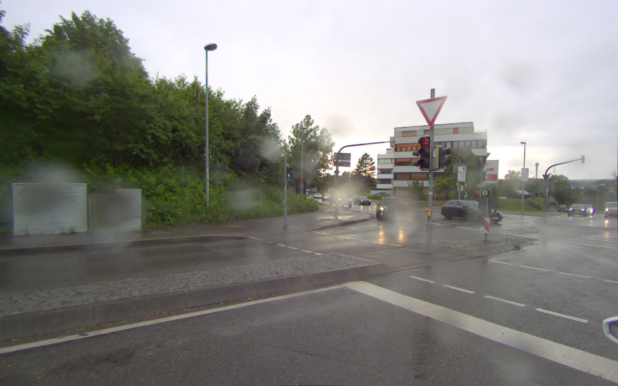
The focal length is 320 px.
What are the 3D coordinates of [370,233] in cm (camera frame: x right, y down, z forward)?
(235, 146, 1260)

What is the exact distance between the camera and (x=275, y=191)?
23.6 m

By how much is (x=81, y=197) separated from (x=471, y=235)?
42.2ft

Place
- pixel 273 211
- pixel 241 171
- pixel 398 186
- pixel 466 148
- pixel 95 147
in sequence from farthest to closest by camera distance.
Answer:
1. pixel 398 186
2. pixel 466 148
3. pixel 241 171
4. pixel 273 211
5. pixel 95 147

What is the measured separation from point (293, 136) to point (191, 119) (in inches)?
1659

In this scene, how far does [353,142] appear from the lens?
2965 centimetres

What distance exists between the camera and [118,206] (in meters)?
11.1

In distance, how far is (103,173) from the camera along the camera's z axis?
526 inches

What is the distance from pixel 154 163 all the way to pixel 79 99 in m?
4.96

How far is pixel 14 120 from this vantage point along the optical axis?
1170 centimetres

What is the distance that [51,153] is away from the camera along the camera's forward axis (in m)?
12.9

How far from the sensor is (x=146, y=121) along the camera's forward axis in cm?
1491

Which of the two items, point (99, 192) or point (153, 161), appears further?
point (153, 161)

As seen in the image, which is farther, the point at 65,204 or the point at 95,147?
the point at 95,147

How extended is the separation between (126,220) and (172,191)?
390 centimetres

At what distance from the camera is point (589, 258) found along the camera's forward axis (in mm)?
8112

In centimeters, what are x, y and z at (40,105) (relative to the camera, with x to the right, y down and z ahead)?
(-998, -320, 1167)

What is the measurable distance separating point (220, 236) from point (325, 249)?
12.9ft

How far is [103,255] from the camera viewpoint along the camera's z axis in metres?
10.7

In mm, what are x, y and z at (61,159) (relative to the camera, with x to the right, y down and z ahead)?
(-10093, -1387, 12803)

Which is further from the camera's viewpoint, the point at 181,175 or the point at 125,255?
the point at 181,175

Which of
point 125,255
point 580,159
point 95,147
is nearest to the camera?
point 125,255

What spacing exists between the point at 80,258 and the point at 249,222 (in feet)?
21.5
